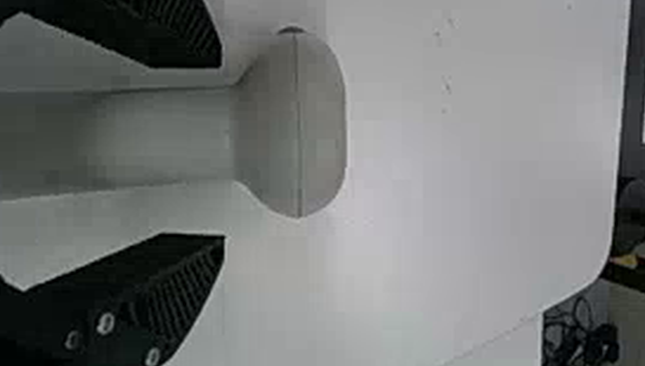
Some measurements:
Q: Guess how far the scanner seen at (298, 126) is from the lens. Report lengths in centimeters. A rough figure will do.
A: That's 17 cm.
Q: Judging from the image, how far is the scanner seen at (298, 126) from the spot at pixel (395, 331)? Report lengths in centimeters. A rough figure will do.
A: Around 18 cm.
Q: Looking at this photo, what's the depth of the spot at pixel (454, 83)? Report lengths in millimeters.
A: 294 mm, roughly.
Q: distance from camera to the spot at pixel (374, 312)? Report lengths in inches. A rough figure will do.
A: Depth: 12 in.
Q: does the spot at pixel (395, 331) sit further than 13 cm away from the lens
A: Yes
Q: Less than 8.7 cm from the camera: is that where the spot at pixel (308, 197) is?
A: No
